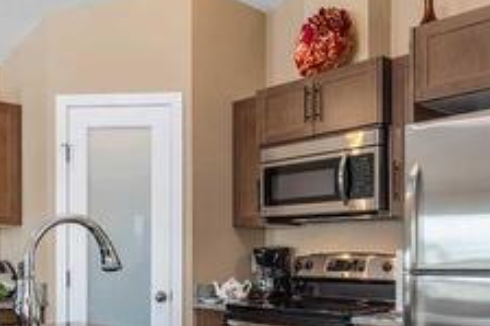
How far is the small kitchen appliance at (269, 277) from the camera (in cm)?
374.4
